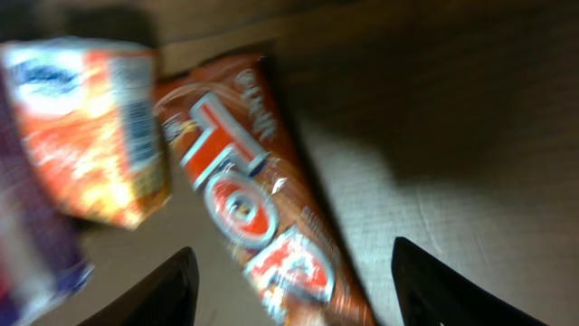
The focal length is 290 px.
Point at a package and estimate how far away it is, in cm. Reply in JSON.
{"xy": [79, 81], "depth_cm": 11.0}
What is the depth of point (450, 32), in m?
0.10
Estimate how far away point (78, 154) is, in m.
0.12
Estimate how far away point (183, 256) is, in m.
0.08
